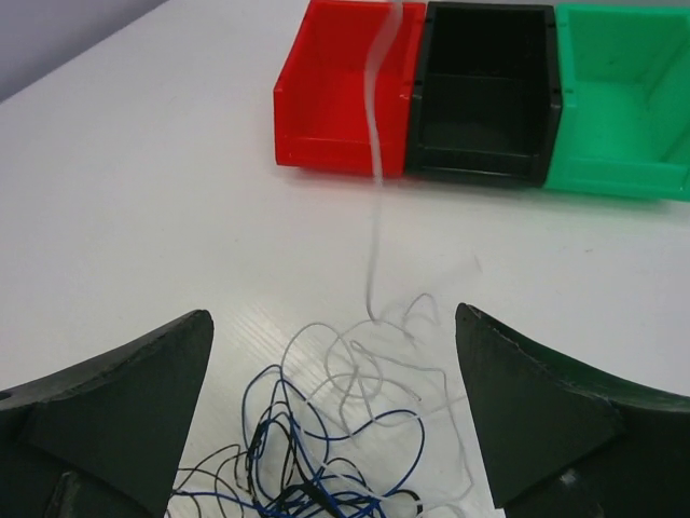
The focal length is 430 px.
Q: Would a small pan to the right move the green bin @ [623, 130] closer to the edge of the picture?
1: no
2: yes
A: 1: no
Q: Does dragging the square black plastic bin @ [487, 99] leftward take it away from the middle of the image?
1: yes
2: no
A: 2: no
